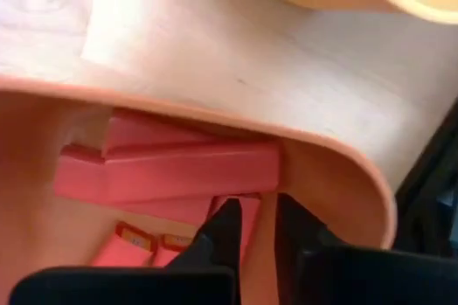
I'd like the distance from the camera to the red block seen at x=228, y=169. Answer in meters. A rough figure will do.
0.14m

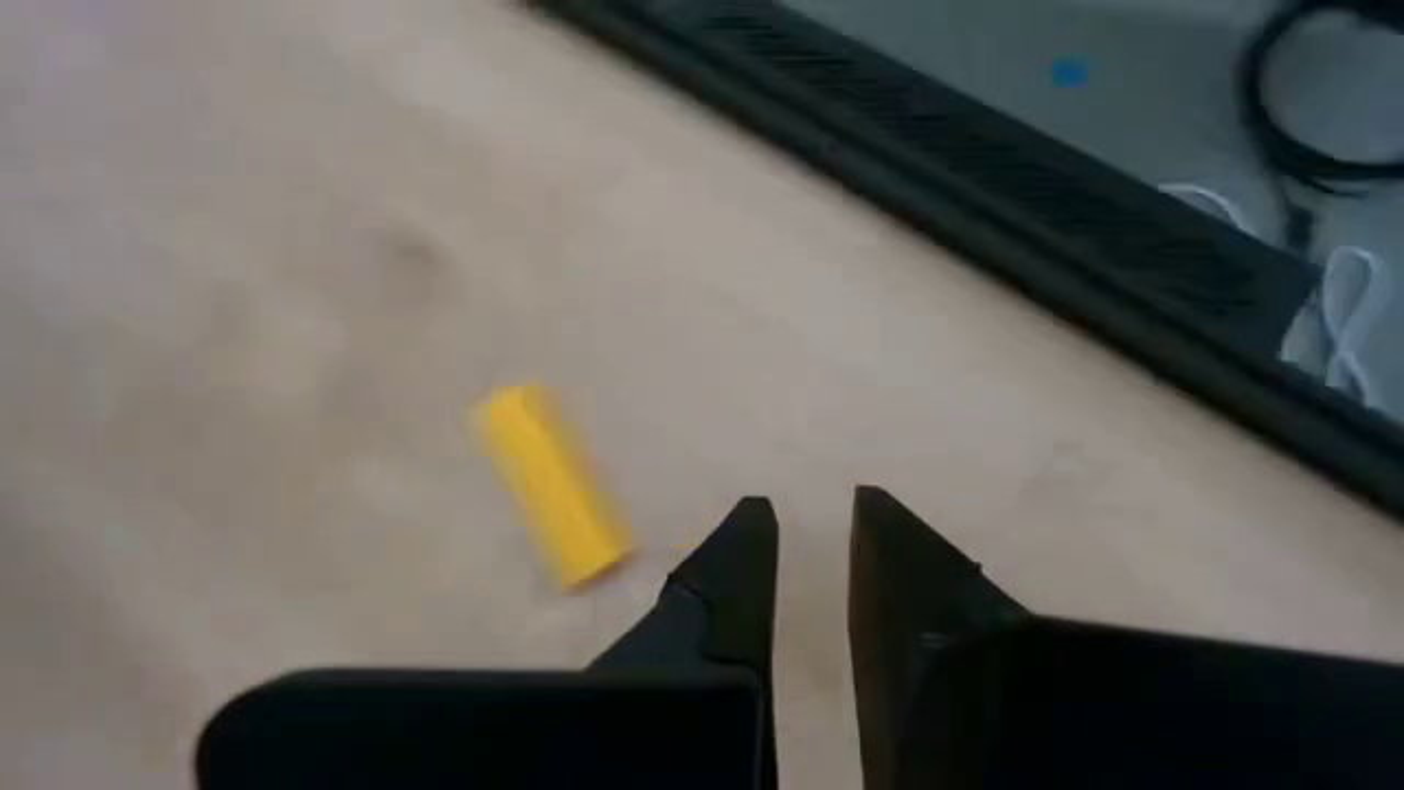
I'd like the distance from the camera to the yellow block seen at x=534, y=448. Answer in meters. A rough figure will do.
0.26m

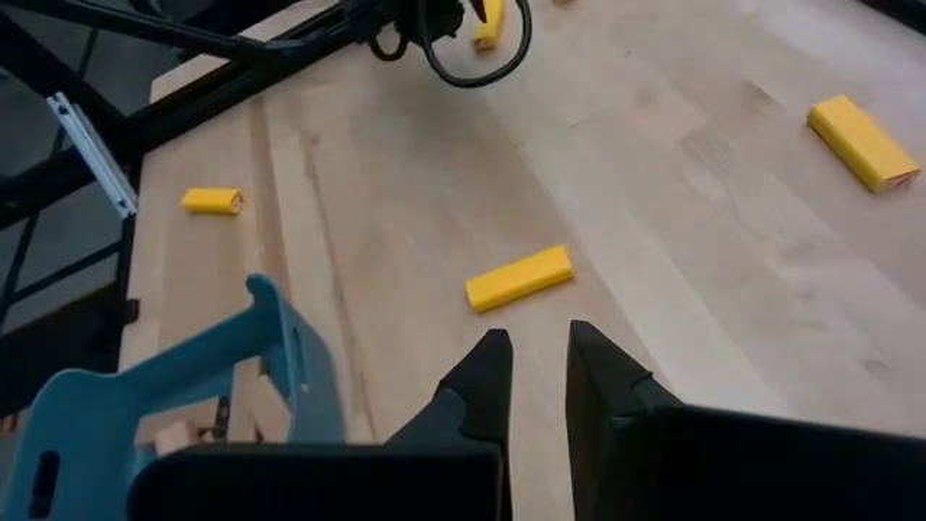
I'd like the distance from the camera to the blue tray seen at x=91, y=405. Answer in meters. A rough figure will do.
0.35m

